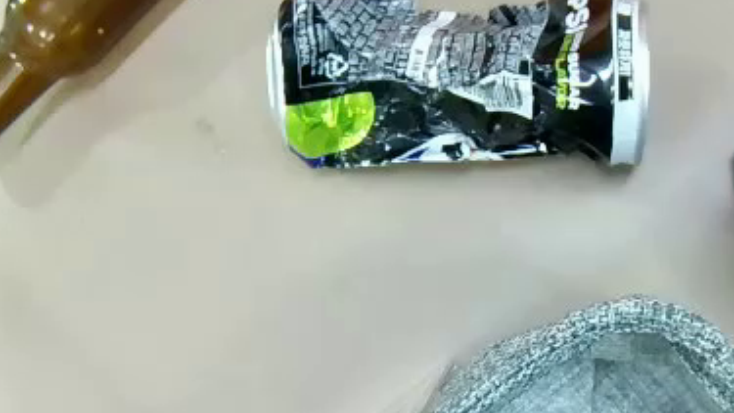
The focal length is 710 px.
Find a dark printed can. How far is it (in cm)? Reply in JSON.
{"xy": [378, 83], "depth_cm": 23.2}
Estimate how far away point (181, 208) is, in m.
0.29
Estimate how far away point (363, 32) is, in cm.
23.0
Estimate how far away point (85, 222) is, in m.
0.30
